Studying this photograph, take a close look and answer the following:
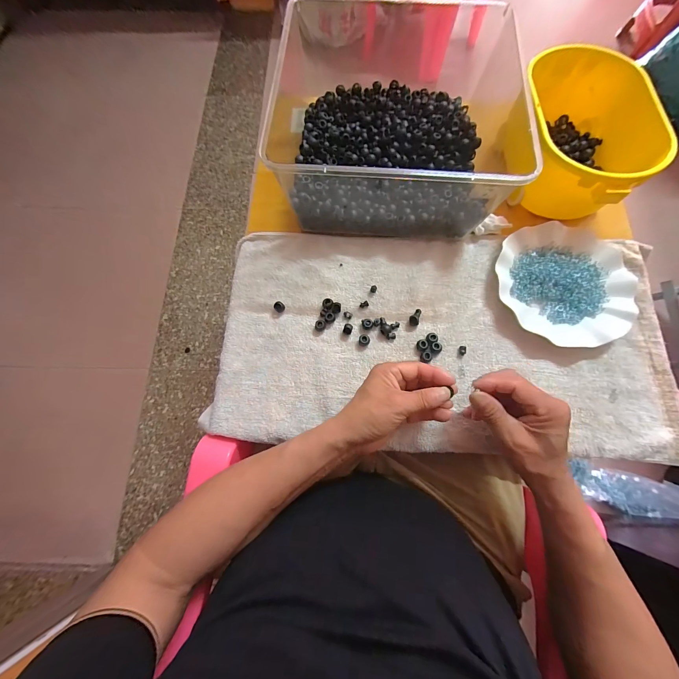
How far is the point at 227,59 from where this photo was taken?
1334 mm

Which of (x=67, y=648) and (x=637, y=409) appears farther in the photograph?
(x=637, y=409)

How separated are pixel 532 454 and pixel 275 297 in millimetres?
356

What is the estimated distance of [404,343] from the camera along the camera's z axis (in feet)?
1.294

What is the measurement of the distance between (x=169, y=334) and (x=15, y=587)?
2.277 feet

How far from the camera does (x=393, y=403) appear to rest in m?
0.294

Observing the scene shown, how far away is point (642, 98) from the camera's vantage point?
393mm

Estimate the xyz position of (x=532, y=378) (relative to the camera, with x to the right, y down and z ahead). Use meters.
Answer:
(0.254, 0.052, 0.378)

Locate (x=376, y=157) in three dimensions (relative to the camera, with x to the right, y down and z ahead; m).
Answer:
(0.057, -0.280, 0.441)

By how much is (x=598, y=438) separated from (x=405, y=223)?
1.221ft

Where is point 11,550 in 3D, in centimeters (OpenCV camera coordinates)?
(-119.6, 77.0, 104.5)

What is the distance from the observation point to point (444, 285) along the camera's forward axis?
420mm

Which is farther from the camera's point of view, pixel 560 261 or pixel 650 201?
pixel 650 201

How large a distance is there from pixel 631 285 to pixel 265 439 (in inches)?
20.96

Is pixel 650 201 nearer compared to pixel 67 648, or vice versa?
pixel 67 648

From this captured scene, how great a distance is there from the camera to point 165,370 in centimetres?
90.3

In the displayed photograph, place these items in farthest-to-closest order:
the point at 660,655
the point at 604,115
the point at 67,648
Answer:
1. the point at 604,115
2. the point at 660,655
3. the point at 67,648

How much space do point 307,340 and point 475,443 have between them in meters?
0.253

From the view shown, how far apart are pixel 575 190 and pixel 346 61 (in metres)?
1.566

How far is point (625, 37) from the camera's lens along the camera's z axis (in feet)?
4.357

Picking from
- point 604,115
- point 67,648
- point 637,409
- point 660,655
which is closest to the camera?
point 67,648

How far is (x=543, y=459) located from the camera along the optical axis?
0.277 m

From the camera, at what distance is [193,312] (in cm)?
96.1
